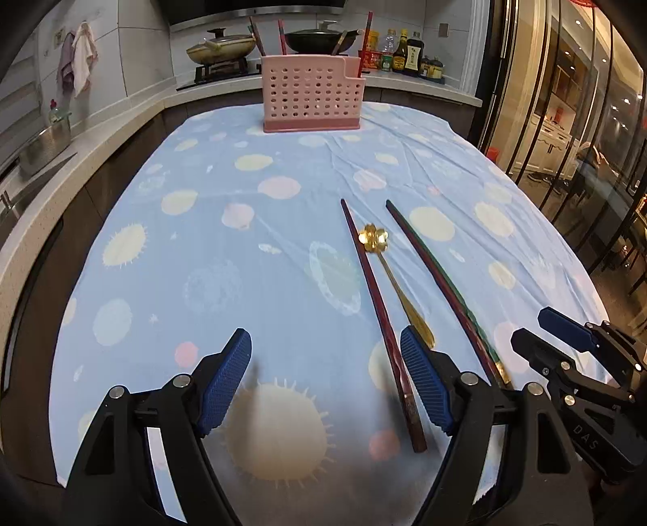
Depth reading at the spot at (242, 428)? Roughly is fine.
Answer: 118 mm
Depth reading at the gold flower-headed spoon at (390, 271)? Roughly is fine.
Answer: 203 mm
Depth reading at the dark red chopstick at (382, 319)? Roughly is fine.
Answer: 173 mm
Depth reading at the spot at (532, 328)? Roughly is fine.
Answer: 165 mm
